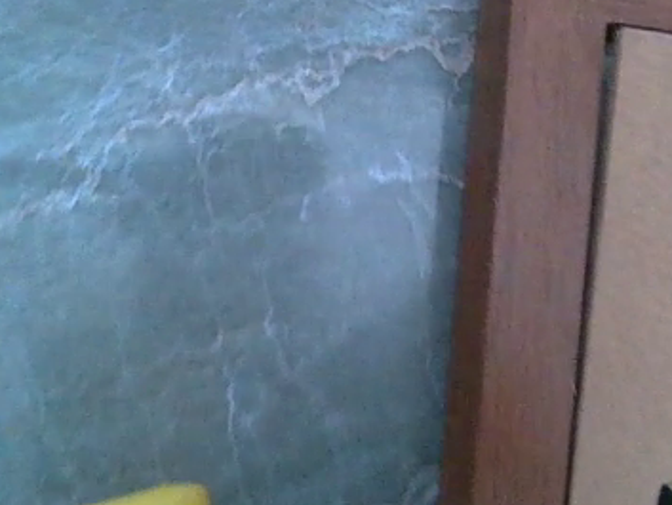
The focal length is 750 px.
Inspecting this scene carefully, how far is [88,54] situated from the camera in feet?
0.361

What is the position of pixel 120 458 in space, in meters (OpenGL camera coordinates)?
(-0.031, -0.030, -0.115)

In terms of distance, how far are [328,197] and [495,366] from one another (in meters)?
0.036

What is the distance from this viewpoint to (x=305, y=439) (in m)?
0.118

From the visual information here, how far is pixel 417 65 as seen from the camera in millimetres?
116

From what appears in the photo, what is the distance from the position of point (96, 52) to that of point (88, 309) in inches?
1.45

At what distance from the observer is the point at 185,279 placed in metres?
0.114

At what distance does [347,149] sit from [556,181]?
0.032 m

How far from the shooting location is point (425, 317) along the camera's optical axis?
0.119m

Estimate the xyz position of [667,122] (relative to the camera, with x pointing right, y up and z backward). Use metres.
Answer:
(0.053, 0.021, -0.114)

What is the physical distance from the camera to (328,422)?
0.389ft

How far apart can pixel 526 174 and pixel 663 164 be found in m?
0.027

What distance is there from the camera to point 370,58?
0.378 feet

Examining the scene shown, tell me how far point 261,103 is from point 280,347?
3.7 centimetres

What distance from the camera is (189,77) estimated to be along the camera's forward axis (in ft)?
0.368

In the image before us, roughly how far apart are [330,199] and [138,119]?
1.18 inches

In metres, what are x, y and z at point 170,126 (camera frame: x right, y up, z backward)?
(-0.024, 0.018, -0.112)

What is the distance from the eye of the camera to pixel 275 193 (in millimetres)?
115
